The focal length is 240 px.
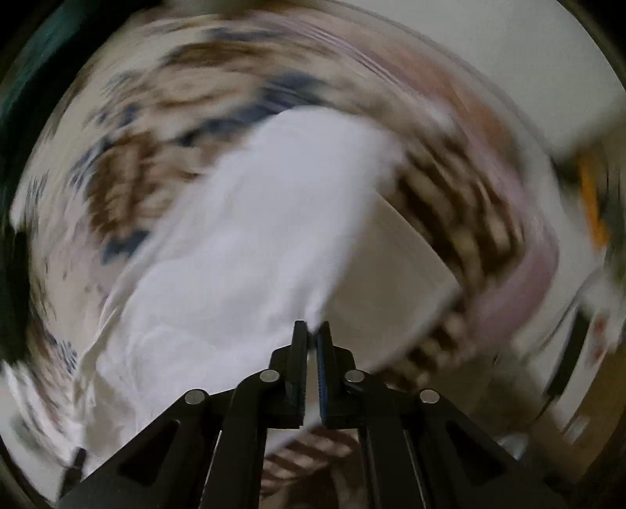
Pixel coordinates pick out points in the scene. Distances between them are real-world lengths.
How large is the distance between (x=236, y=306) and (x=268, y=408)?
12.5cm

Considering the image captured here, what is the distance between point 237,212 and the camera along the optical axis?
0.196 m

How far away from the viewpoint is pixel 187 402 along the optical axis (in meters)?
0.063

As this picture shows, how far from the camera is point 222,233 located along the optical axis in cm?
19.8

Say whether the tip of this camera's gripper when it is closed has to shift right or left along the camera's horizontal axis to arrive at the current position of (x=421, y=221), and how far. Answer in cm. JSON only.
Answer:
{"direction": "right", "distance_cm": 11.0}

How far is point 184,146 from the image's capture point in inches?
8.84

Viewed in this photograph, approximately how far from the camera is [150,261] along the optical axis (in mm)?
214

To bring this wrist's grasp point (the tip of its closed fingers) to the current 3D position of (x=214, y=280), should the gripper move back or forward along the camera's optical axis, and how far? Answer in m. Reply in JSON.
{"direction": "forward", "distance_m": 0.064}

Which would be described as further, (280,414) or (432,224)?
(432,224)

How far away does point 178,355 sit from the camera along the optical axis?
0.643 feet

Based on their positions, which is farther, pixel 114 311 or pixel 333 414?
pixel 114 311

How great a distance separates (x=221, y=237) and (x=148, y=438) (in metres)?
0.173

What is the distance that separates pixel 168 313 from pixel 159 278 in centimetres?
3.8

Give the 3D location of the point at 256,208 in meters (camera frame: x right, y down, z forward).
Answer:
(-0.042, -0.050, 0.190)

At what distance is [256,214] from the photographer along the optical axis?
189 millimetres

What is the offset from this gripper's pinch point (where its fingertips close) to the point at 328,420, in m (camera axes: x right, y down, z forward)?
(0.005, 0.012, -0.063)

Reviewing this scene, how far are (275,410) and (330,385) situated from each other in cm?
2.2

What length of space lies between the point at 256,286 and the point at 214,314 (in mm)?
48

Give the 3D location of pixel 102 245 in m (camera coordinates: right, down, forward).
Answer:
(-0.263, -0.030, 0.222)

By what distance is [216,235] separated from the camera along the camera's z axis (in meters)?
0.200

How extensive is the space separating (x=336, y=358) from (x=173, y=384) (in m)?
0.192

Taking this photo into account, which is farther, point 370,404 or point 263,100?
point 263,100

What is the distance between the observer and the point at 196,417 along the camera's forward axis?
0.057 meters

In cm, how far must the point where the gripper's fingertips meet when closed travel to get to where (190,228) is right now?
15.8

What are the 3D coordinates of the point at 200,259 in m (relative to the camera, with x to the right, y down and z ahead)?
(-0.096, -0.008, 0.200)
